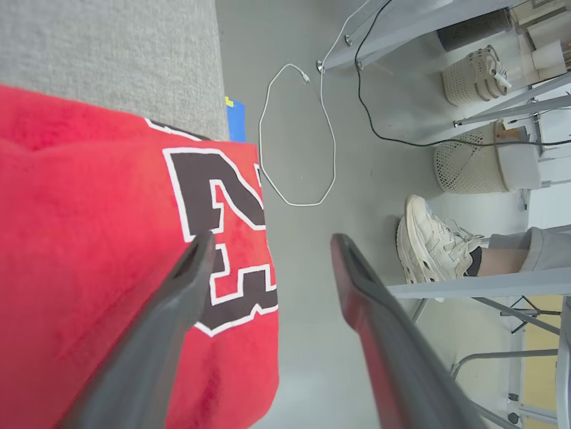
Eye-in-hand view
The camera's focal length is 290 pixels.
At what distance from the camera does the surface at (21, 28) appear? A rough figure will do.
0.11 m
How distant is the surface at (65, 199) from the surface at (130, 341)? A rough figure will do.
0.08 m
Would the surface at (130, 341) be more than 0.026 m from the camera in this shot?
Yes
Along the viewing direction, how far away is the surface at (16, 407)? A rough figure will do.
0.10 m
